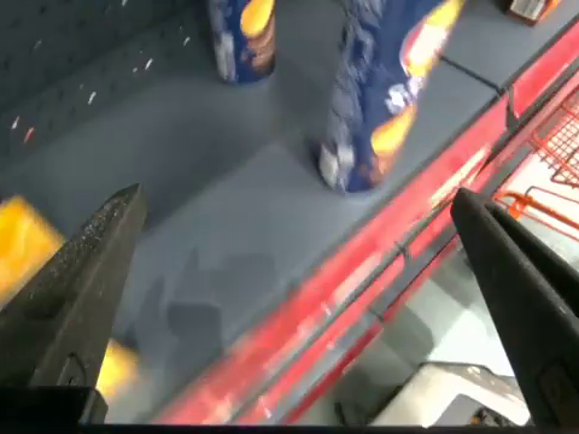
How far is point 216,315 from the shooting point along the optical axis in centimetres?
30.2

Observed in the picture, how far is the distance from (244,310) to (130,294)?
0.09m

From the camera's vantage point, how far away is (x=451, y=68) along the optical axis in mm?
444

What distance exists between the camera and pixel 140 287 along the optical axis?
0.31 m

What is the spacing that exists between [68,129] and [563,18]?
1.832 ft

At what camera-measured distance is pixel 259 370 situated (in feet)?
0.94

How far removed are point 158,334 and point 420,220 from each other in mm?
235

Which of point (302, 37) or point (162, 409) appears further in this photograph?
point (302, 37)

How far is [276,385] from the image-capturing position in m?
0.29

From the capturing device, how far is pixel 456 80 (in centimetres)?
43.3

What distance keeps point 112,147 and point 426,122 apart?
0.31 metres

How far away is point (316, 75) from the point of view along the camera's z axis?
427 mm

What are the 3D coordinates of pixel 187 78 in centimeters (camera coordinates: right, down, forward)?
(-10.7, -14.5, 41.2)

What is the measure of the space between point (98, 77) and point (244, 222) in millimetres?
184

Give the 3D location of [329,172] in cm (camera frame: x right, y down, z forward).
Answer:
(3.6, -3.9, 35.6)

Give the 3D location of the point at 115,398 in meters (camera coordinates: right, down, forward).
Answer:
(-0.122, 0.128, 0.268)

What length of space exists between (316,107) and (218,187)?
0.438ft

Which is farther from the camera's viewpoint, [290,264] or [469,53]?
[469,53]

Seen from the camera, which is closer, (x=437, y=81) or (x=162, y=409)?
(x=162, y=409)

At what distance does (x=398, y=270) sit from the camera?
1.069 feet

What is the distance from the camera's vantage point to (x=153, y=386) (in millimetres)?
275
